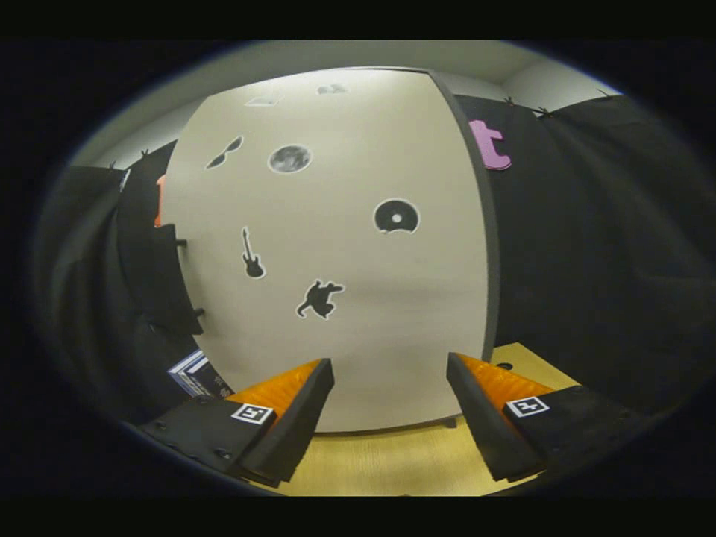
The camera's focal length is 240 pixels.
What's the as-the-crow-flies distance from the moon at (289, 159) to the tall light-grey cabinet at (350, 297)?
(A) 205 mm
(B) 102 mm
A

So how far away from us is the cabinet door at (343, 246) in this picture?
(A) 272 mm
(B) 567 mm
A

How far apart, point to point, are the disc at (396, 215) and the guitar at (255, 268)?
(A) 339 mm
(B) 182 mm
B

Next, the distance between the cabinet door at (343, 246) and the spot at (189, 246).
(A) 222 mm
(B) 410 mm
A

